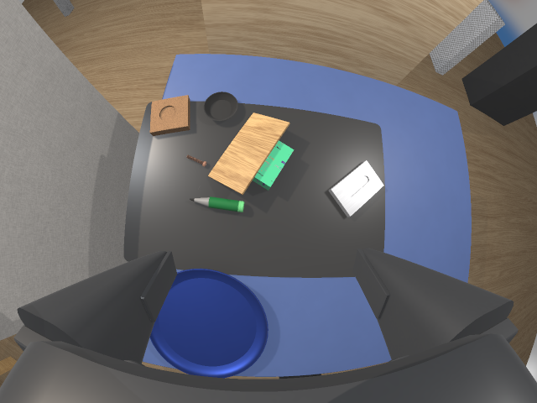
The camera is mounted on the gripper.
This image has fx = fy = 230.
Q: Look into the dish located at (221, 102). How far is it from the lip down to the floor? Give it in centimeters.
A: 1.3
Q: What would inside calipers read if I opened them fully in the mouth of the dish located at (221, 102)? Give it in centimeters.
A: 6.0
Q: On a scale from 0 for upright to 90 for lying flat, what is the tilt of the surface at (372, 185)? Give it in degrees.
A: 89
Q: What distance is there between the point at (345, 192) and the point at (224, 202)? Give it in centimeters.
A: 20.8
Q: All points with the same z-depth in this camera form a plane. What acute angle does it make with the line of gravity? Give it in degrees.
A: 81
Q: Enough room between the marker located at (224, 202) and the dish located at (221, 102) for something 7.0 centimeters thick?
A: Yes.
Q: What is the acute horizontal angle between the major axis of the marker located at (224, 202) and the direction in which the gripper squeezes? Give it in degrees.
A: 8
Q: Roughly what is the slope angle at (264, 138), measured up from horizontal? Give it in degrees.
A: 29
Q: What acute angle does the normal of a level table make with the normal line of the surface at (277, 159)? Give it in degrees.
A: 0
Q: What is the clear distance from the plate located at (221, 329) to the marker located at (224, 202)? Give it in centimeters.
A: 9.8
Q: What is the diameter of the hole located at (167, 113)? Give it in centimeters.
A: 3.3
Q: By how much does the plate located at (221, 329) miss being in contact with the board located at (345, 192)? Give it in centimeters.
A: 20.9
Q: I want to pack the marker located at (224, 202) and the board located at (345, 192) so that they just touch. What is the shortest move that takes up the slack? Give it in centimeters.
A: 14.9
